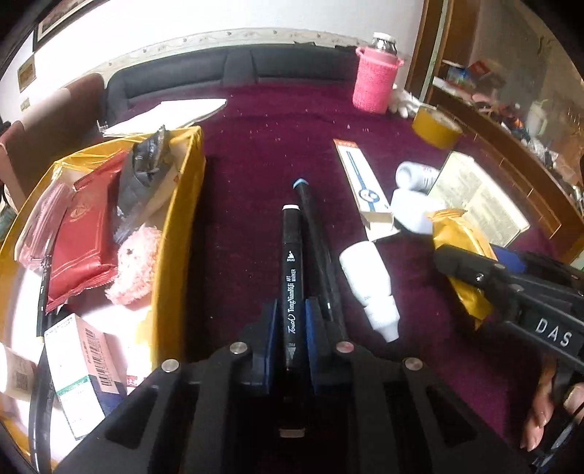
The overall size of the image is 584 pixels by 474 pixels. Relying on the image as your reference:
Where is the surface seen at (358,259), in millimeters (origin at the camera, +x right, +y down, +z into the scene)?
(42, 9, 137)

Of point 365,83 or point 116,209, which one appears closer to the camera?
point 116,209

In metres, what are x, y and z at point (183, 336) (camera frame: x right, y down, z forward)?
(-0.063, 0.053, 0.111)

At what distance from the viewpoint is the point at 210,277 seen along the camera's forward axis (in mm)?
144

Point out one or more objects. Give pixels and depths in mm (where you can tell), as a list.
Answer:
- yellow tray (175, 233): 124 mm
- white dropper bottle (369, 284): 129 mm
- black marker (292, 270): 129 mm
- red pouch (79, 248)

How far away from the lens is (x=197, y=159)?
0.186 metres

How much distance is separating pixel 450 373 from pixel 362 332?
0.079 m

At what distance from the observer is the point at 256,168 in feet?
0.735

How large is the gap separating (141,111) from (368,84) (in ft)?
1.611

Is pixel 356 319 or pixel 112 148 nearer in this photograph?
pixel 356 319

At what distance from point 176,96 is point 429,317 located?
0.624 metres

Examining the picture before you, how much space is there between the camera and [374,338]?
0.413 ft

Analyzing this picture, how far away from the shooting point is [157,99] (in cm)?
40.2

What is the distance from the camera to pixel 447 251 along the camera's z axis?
116 millimetres

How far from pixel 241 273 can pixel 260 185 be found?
9.5 cm

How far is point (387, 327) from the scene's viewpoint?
11.7 centimetres

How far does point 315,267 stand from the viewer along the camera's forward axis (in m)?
0.144

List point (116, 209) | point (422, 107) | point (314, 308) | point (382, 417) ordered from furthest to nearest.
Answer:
point (422, 107) > point (116, 209) > point (314, 308) > point (382, 417)
